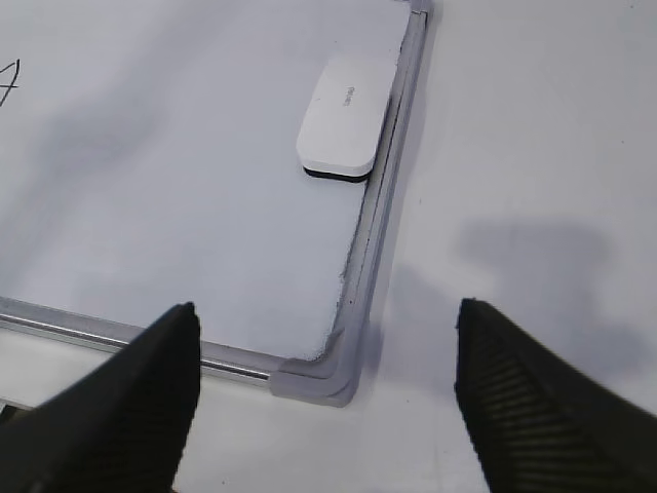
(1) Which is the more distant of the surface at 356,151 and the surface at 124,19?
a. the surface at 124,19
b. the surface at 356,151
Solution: a.
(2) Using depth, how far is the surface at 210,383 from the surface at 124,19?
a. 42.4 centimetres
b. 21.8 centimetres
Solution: a.
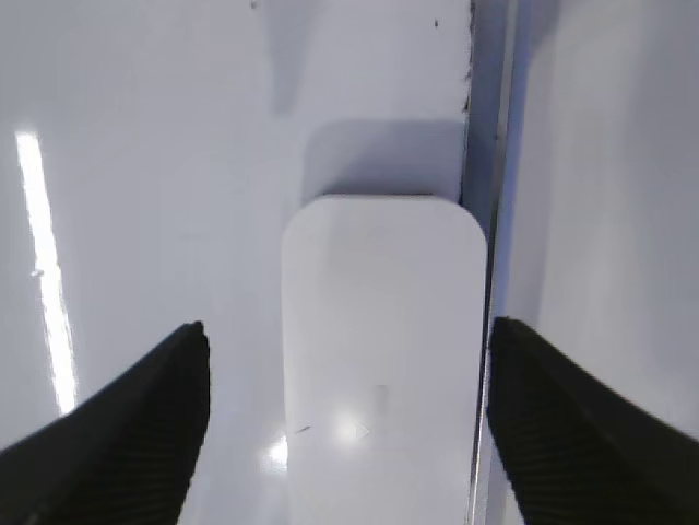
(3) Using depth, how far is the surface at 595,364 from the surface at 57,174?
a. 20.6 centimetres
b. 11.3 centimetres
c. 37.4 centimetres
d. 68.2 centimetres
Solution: a.
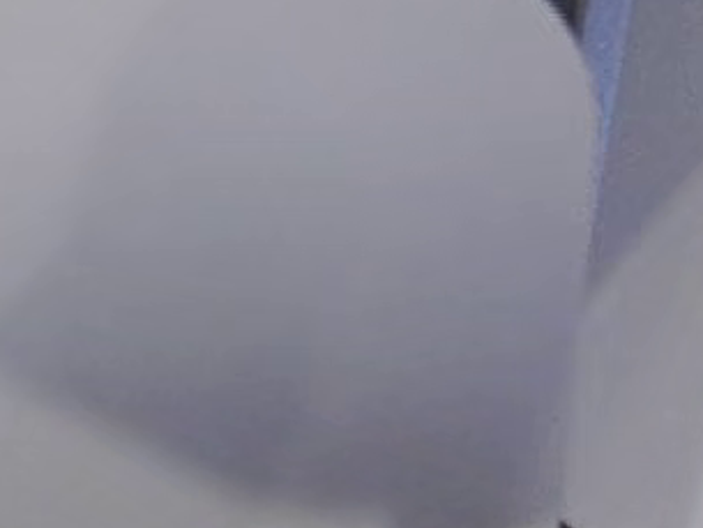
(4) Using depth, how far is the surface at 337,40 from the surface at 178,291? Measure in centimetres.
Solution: 2.3 centimetres.
